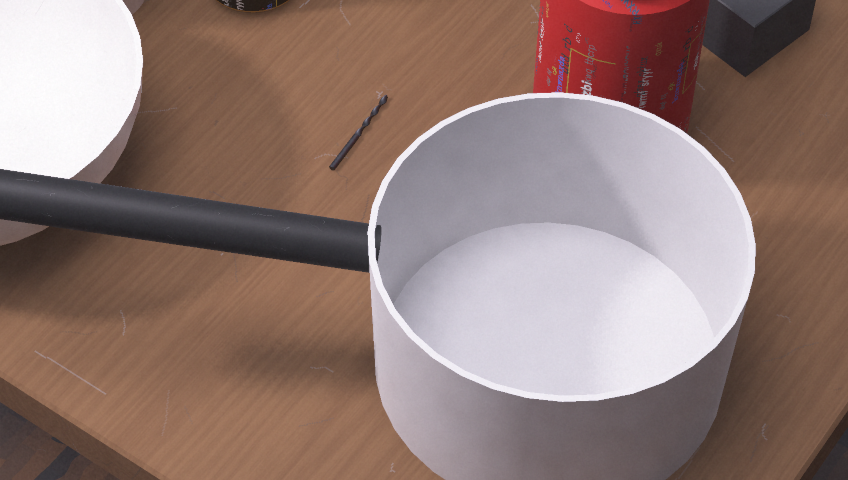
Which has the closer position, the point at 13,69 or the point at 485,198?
the point at 485,198

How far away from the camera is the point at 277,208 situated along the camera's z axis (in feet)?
3.58

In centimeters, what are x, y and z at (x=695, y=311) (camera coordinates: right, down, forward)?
(13.0, 3.4, 105.0)

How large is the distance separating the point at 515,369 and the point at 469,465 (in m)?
0.07

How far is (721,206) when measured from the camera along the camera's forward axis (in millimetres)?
994

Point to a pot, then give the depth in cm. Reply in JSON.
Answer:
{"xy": [509, 282], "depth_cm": 105.9}

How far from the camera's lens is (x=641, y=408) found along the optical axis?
927 mm

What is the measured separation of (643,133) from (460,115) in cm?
8.6

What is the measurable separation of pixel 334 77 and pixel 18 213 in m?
0.25

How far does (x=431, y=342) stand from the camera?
1038mm

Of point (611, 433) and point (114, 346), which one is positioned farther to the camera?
point (114, 346)

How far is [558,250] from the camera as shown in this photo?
1.07 m

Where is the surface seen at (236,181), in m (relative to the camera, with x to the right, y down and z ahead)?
(-0.094, -0.029, 1.100)

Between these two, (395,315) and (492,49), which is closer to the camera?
(395,315)

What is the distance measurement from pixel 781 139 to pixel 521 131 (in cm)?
16.6

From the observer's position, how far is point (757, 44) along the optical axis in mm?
1131

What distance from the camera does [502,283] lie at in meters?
1.06

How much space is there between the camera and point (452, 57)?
1153mm
